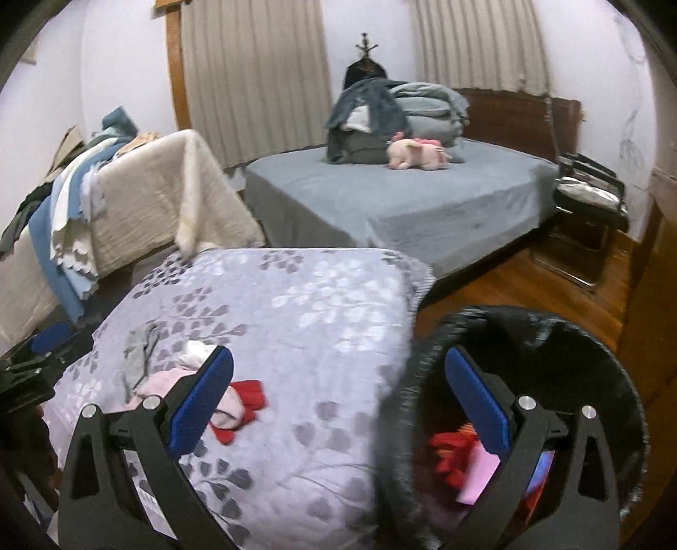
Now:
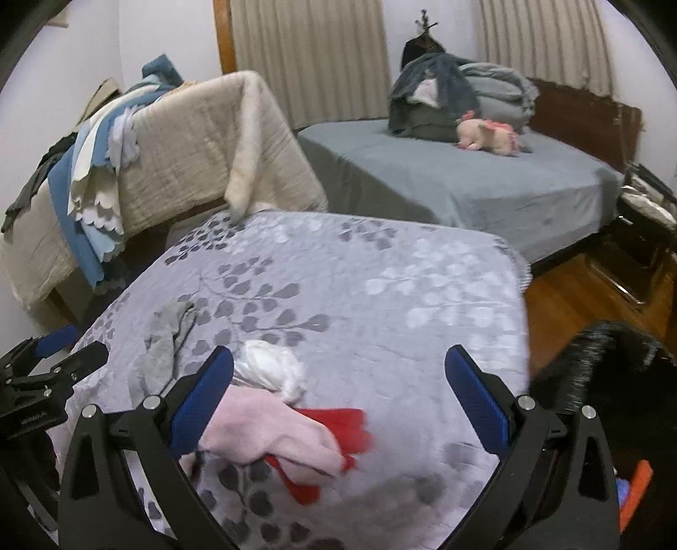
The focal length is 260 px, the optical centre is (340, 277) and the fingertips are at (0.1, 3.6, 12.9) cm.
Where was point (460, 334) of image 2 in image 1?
[336, 328]
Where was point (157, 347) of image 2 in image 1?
[133, 354]
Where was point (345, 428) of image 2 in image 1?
[248, 391]
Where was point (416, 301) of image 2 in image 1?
[307, 309]
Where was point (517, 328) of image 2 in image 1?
[386, 321]
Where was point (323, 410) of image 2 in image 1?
[236, 381]
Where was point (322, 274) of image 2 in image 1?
[245, 296]
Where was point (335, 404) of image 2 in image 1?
[245, 378]
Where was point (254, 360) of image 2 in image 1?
[192, 351]
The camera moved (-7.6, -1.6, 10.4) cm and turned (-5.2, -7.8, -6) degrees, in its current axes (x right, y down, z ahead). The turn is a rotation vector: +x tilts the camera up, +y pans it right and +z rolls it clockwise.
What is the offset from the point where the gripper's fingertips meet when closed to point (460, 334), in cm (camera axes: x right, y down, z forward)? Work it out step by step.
Same point in image 1: (336, 328)
Lens distortion: too large to triangulate
Estimated depth ≈ 21.7 cm
Right of the camera ≈ 11.0 cm
Down from the camera ≈ 5.2 cm
Offset = (right, down, depth) - fingertips = (11.0, 5.2, 21.7) - (0.1, 3.6, 12.9) = (10.9, 1.6, 8.8) cm
Between the fingers? no
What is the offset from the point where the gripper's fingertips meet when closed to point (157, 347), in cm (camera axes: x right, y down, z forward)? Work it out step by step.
Same point in image 1: (133, 354)
Lens distortion: too large to triangulate
Estimated depth ≈ 20.0 cm
Right of the camera ≈ -17.9 cm
Down from the camera ≈ 6.8 cm
Offset = (right, down, depth) - fingertips = (-17.9, 6.8, 20.0) - (0.1, 3.6, 12.9) = (-18.0, 3.2, 7.1) cm
Between the fingers? no
